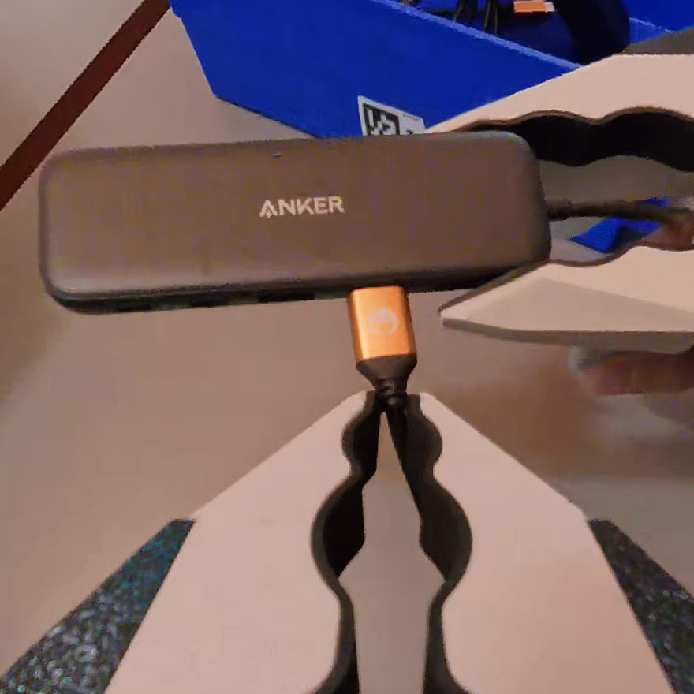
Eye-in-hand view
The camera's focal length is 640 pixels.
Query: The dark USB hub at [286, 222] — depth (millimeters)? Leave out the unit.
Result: 157
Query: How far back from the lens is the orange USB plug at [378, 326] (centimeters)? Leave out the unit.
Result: 15.2
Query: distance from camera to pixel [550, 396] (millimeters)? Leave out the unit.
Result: 313
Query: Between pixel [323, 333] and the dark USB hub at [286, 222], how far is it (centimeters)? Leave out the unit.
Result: 18.9
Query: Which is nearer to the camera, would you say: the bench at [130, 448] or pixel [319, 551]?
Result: pixel [319, 551]
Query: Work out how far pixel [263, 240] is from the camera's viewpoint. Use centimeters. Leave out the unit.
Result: 15.5
